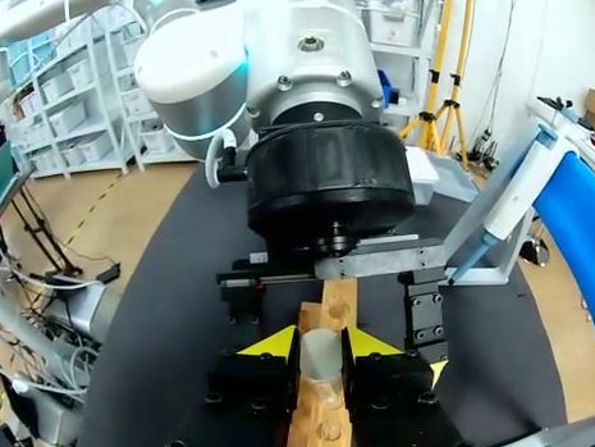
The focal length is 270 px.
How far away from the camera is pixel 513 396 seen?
0.690ft

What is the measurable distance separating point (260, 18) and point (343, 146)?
163 millimetres

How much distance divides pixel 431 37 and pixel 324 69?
2051 millimetres

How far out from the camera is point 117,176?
220.5 centimetres

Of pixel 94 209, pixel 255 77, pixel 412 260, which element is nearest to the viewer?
pixel 412 260

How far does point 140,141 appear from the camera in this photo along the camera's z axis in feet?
7.238

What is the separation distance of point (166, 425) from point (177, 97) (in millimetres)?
354

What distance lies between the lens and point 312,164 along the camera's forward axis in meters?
0.082

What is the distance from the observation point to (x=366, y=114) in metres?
0.166

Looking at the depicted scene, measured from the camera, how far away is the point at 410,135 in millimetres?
1915

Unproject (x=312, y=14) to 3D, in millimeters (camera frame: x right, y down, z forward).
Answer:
(7, -143, 145)

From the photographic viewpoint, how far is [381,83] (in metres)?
1.583

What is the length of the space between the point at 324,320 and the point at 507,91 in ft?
8.790

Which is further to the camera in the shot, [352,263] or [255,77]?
[255,77]

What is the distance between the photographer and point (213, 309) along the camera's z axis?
359 mm

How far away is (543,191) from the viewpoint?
0.170 meters

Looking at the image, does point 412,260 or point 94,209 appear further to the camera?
point 94,209

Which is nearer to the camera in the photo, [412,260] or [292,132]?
[292,132]

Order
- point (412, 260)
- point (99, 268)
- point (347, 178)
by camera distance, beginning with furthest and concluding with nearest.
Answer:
point (99, 268) > point (412, 260) > point (347, 178)

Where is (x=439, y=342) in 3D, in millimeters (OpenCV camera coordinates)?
(81, 70, 130)

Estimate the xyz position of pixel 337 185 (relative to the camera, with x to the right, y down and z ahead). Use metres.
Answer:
(0.012, -0.012, 0.080)

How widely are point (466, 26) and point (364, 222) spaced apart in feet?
6.488

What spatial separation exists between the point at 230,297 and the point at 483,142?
2.709 meters
